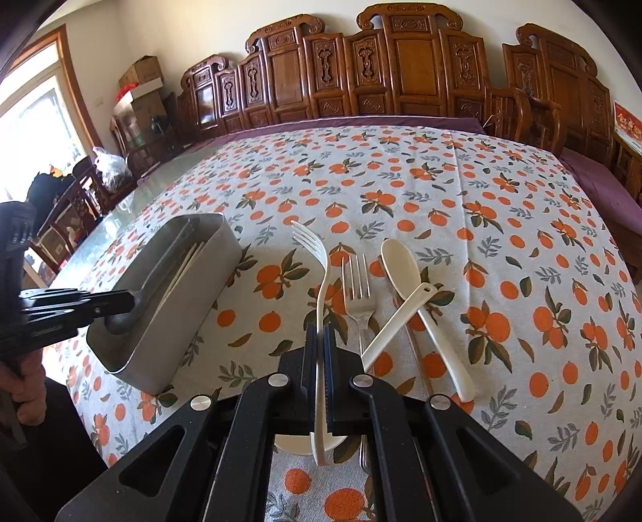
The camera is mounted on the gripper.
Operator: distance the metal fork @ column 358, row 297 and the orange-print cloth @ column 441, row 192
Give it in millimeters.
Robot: roughly 203 mm
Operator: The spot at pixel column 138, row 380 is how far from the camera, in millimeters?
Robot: roughly 156 mm
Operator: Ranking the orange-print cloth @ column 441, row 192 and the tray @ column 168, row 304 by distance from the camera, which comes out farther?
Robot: the orange-print cloth
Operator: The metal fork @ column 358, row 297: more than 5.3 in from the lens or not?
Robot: yes
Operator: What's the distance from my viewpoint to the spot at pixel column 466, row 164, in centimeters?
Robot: roughly 34.3 cm
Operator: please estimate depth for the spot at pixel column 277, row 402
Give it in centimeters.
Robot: roughly 7.2 cm
